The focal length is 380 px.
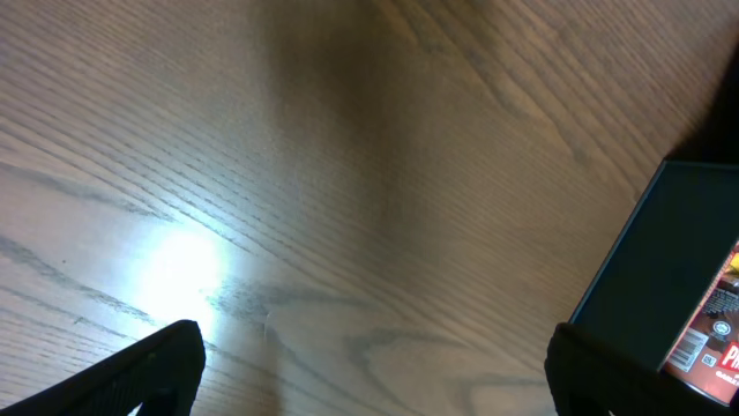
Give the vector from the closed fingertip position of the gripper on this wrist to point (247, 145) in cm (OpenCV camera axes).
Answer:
(-7.9, -7.5, 14.6)

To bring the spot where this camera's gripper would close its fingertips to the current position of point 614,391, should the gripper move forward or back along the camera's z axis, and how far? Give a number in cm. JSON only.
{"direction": "back", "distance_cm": 2.6}

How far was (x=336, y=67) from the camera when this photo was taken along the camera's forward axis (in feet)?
0.803

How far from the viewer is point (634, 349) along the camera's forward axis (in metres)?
0.292

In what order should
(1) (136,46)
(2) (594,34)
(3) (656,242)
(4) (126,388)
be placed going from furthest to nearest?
1. (3) (656,242)
2. (2) (594,34)
3. (1) (136,46)
4. (4) (126,388)

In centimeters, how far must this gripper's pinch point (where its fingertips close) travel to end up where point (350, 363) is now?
22.0

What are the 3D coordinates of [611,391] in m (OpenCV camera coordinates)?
(0.045, 0.034, 0.070)

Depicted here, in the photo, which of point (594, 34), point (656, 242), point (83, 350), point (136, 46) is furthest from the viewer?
point (656, 242)

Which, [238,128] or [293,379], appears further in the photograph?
[293,379]

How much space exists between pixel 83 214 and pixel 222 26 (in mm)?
142

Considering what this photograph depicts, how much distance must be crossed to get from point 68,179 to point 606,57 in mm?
389

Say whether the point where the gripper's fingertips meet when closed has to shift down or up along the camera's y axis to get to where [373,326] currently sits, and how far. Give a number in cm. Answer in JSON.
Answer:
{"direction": "down", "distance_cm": 5.8}

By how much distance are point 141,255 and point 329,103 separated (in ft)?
0.515

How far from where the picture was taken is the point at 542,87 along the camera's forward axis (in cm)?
28.6

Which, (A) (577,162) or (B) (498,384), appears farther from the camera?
(B) (498,384)

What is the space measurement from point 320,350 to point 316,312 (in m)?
0.032

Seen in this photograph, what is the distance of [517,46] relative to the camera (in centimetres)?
27.4

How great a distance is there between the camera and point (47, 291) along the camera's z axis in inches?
9.08

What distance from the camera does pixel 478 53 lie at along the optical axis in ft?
0.877

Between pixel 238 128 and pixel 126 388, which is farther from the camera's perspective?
pixel 238 128

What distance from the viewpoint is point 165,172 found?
23.3 centimetres

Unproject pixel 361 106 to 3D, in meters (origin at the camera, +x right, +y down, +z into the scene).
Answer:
(-0.007, -0.070, 0.255)

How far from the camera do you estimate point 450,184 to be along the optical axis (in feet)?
0.932

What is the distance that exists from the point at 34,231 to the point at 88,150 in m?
0.059

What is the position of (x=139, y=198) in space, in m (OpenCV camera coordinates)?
(-0.145, -0.007, 0.232)

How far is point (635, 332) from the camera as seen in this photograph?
0.297 metres

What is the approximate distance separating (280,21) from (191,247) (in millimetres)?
156
